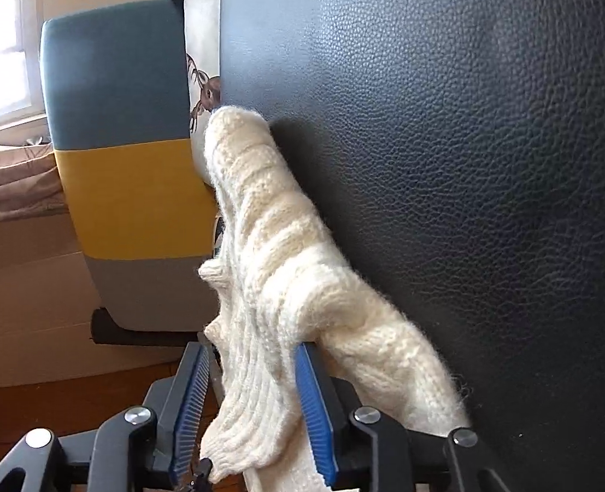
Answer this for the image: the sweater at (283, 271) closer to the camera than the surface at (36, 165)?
yes

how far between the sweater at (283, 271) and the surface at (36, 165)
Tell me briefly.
The distance is about 105.2 centimeters.

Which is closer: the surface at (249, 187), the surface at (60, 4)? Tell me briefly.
The surface at (249, 187), I think.

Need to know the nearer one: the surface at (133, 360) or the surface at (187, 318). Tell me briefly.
The surface at (187, 318) is in front.

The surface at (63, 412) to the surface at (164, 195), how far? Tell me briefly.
Close to 137.6 centimeters.

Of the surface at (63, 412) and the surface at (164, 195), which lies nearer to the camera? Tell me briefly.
Looks like the surface at (164, 195).

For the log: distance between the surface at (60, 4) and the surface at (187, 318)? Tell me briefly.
Approximately 120.7 centimeters.

